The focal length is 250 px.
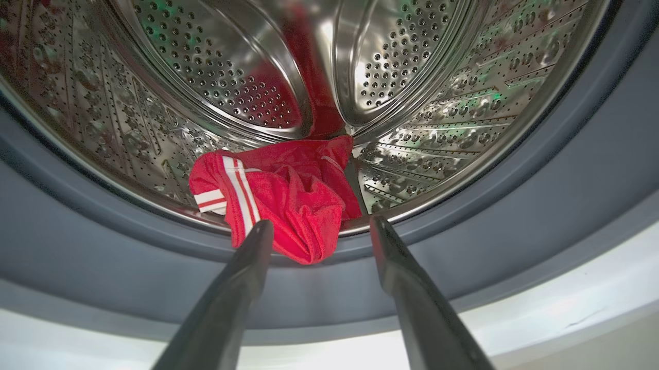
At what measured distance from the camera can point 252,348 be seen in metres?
0.16

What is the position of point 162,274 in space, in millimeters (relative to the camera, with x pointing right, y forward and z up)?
(-105, 160, -61)

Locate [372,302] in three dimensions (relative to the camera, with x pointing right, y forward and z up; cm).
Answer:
(3.2, 17.7, -8.7)

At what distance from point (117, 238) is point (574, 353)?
30.8cm

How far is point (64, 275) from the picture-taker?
120mm

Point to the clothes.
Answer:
(288, 190)

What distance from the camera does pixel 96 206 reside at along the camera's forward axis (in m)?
0.15

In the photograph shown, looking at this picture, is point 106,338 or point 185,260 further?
point 185,260

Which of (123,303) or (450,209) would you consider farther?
(450,209)

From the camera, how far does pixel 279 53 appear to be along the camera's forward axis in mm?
335

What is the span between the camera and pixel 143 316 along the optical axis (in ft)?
0.45

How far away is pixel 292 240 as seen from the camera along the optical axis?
169mm

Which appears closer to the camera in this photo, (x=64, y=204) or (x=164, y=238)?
(x=64, y=204)

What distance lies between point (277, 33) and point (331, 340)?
1.115 feet

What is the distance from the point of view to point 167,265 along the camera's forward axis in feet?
0.54

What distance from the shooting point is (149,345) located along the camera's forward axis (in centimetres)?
13.0

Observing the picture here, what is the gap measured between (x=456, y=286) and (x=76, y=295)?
0.21 m

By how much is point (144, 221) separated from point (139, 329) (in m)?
0.07
